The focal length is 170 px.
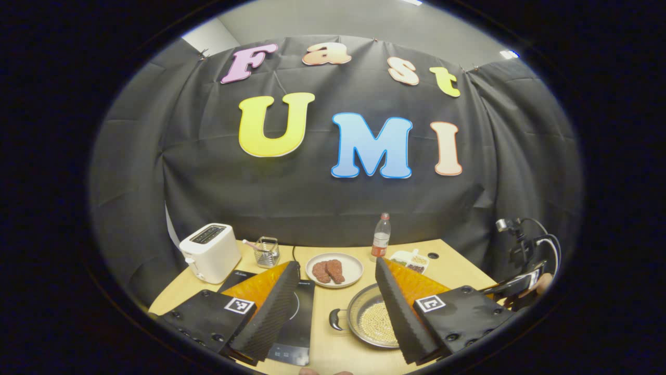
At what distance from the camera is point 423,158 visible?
674 millimetres

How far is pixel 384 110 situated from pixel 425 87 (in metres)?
0.354

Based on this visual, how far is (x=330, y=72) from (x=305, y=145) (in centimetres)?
45.6

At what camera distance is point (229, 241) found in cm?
51.1

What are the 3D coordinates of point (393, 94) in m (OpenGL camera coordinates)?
(0.289, 0.517, -0.637)

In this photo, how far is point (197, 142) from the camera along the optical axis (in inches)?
23.58

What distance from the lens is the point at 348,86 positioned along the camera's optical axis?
2.063ft

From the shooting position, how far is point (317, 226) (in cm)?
72.1

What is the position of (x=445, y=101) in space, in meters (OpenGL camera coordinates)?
(0.625, 0.557, -0.638)

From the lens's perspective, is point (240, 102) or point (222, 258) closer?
point (222, 258)

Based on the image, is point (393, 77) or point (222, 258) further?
point (393, 77)

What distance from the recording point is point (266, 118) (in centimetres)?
63.0

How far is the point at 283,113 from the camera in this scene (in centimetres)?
63.3

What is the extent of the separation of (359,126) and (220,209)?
77.8 centimetres

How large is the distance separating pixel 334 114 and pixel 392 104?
0.929 ft

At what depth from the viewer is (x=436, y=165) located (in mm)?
682

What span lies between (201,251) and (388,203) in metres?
0.752

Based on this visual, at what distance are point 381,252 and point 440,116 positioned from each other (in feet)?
2.639

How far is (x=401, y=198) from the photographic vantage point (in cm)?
70.0

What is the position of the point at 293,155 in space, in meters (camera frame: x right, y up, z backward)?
(-0.159, 0.156, -0.653)
